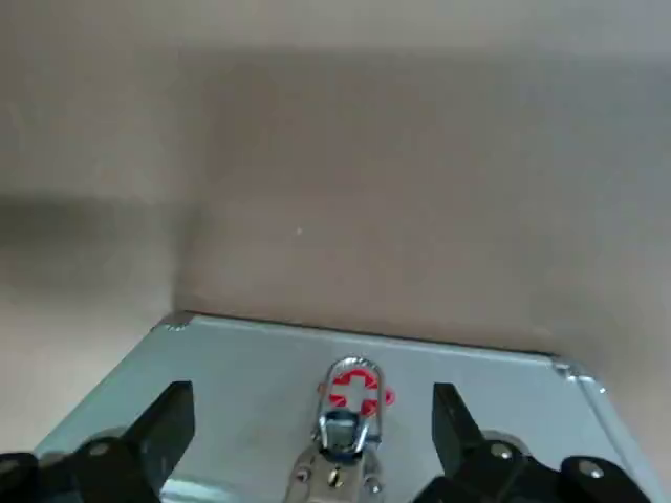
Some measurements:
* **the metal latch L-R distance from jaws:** 0.9cm right
